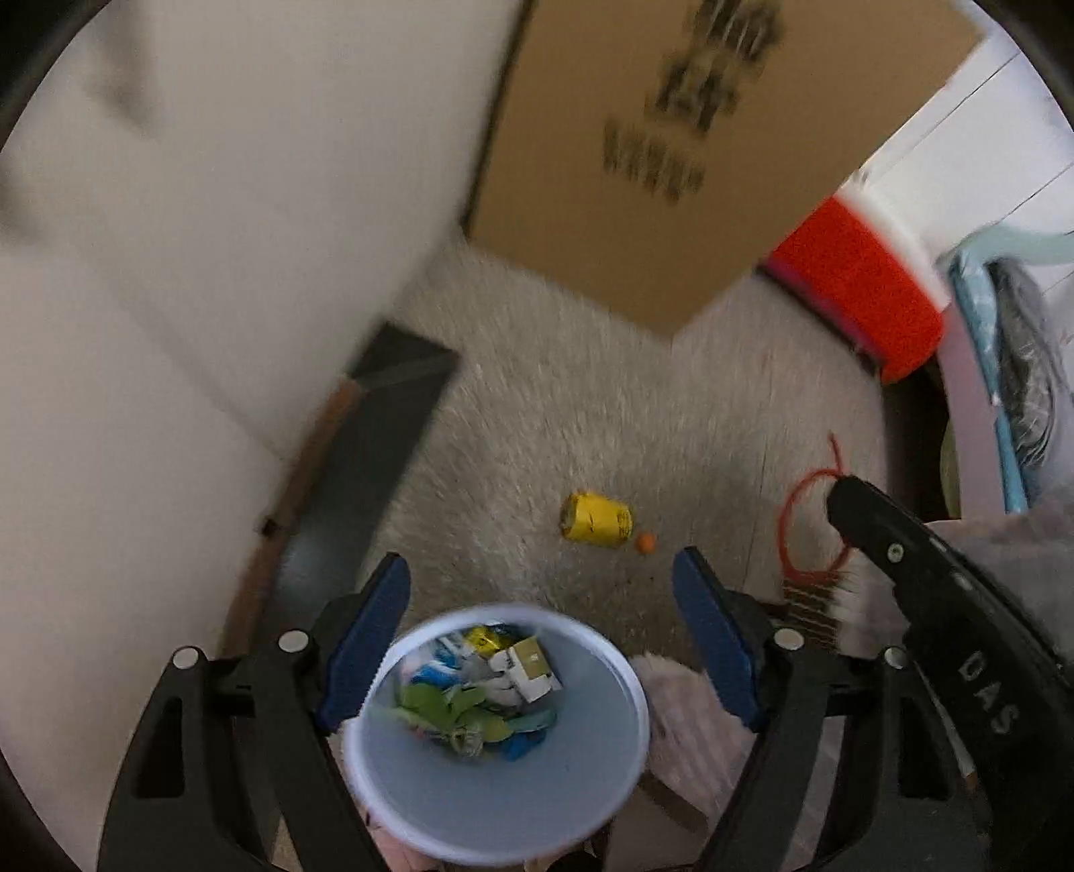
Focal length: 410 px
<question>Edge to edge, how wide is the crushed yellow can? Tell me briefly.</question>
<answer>73 mm</answer>
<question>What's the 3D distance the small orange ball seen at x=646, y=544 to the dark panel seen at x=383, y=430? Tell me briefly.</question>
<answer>Looks like 427 mm.</answer>
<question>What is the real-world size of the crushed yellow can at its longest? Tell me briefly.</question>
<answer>Somewhere around 108 mm.</answer>
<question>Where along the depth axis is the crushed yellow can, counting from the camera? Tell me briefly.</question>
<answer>The depth is 562 mm.</answer>
